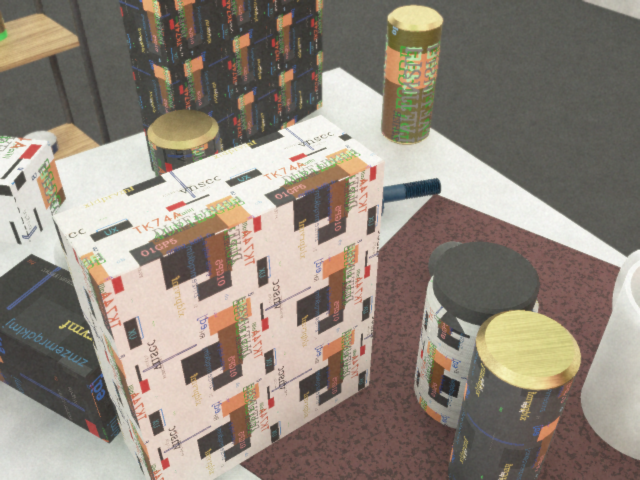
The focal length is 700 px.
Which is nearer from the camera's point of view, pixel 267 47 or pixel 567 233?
pixel 567 233

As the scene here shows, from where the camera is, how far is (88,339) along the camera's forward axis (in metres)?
0.449

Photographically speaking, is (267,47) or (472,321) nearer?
(472,321)

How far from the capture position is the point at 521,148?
2.292 m

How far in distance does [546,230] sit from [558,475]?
9.99 inches

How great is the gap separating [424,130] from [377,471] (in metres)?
0.396

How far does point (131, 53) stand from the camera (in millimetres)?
626

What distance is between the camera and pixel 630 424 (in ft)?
1.465

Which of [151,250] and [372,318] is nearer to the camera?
[151,250]

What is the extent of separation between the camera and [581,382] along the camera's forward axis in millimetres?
508

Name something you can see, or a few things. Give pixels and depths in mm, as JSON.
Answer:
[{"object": "can", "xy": [410, 73], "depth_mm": 689}, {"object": "jar", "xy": [459, 314], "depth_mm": 410}]

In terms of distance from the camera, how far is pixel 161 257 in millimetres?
320

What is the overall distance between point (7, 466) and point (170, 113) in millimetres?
274

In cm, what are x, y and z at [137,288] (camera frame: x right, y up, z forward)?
(-8.4, -2.2, 32.1)

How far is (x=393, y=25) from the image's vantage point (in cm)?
66.9

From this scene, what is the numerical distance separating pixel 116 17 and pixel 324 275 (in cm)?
299.0

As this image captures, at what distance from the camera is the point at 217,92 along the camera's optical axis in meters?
0.661

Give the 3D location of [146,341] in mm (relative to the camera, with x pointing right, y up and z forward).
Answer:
(-85, -50, 344)
